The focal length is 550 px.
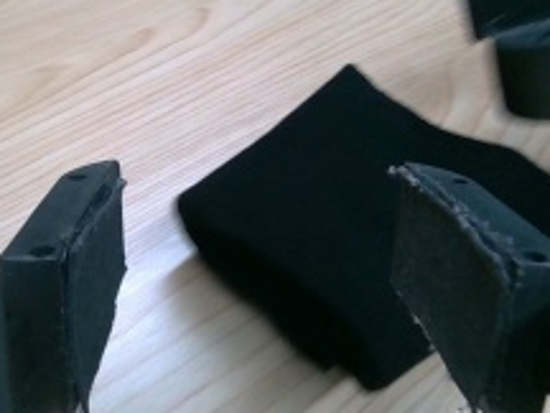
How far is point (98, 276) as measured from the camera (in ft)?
0.272

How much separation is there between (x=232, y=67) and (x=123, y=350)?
0.134 m

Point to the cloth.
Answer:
[355, 238]

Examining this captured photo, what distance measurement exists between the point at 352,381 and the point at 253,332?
3.1cm

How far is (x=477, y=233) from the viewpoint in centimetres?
8.0

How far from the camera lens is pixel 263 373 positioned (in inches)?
6.30

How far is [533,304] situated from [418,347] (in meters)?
0.075

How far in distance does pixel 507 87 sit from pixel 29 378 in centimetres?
12.4

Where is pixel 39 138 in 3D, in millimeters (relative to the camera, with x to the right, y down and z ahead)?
(-86, -25, 192)

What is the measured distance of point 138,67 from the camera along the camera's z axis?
226 millimetres

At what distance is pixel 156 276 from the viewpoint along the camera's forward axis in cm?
17.0

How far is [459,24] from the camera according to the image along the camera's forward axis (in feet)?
0.970

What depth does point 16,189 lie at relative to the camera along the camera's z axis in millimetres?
177

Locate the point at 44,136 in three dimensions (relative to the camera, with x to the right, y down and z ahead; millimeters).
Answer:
(-85, -26, 193)

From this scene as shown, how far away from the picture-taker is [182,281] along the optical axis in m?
0.171

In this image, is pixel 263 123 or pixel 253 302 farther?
pixel 263 123

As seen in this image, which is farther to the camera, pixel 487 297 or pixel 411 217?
pixel 411 217
